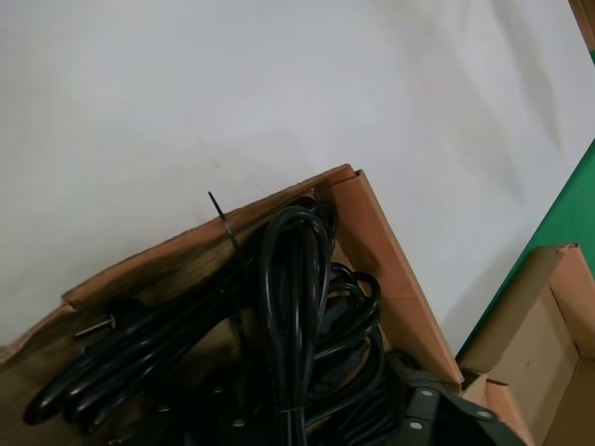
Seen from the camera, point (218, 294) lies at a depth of 205 millimetres.
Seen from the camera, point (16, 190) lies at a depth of 179 millimetres.
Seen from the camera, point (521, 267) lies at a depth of 452 millimetres.
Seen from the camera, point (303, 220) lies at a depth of 201 millimetres.
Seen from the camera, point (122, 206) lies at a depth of 206 millimetres.
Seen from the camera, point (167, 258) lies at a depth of 184 millimetres.
